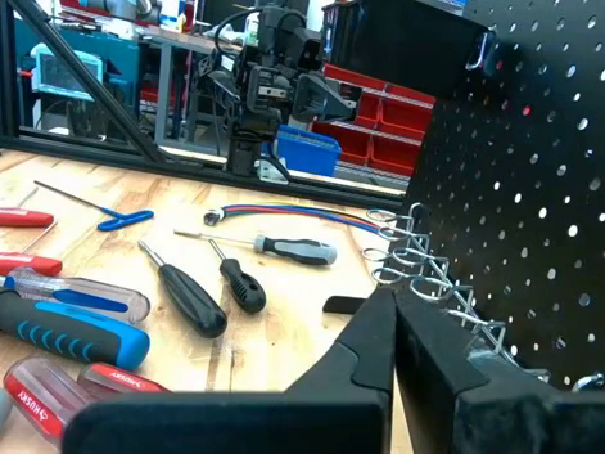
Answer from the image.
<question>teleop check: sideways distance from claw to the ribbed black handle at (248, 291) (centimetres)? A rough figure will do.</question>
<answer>left 11cm</answer>
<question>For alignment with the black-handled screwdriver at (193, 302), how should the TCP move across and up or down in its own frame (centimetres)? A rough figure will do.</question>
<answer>left 14cm; down 12cm</answer>
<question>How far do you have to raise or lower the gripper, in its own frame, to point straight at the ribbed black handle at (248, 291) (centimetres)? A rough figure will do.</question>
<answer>down 13cm</answer>
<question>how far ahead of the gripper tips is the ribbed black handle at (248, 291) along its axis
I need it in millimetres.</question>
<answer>247mm</answer>
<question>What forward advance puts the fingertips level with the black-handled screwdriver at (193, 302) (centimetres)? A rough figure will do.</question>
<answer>21cm</answer>
